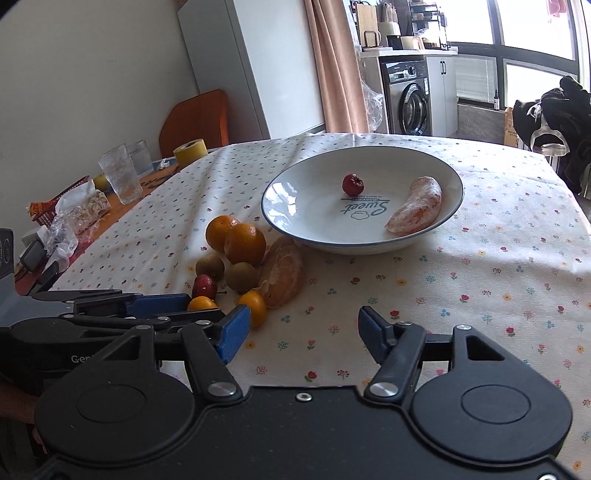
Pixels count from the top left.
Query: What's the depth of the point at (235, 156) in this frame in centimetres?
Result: Approx. 57.4 cm.
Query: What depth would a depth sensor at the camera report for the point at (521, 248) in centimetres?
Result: Approx. 19.7 cm.
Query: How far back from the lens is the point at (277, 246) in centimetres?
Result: Approx. 25.0 cm.
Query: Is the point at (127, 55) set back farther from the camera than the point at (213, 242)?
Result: Yes.
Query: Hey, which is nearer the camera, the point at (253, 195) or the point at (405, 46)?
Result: The point at (253, 195).
